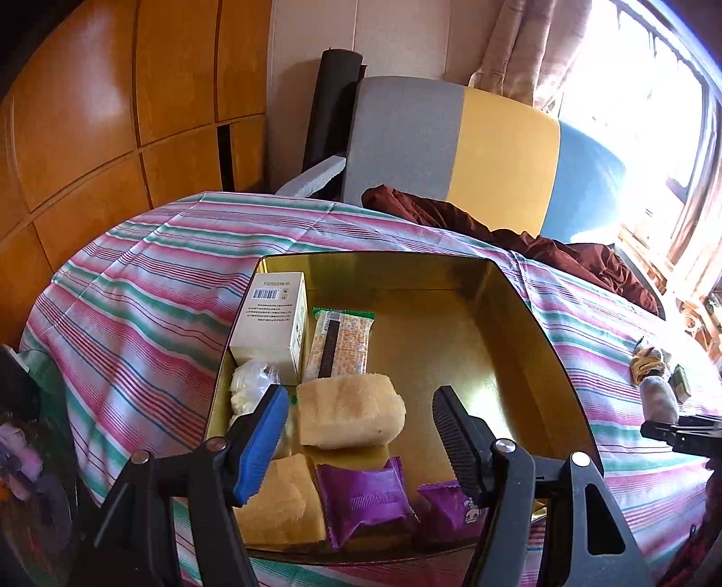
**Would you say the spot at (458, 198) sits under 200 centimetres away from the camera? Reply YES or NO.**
YES

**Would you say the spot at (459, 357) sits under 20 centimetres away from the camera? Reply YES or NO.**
NO

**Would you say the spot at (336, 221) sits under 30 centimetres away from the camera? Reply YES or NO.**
NO

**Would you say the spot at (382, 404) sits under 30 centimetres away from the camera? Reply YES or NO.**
YES

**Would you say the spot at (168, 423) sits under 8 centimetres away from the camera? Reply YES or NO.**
NO

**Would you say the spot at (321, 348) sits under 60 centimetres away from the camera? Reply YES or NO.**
YES

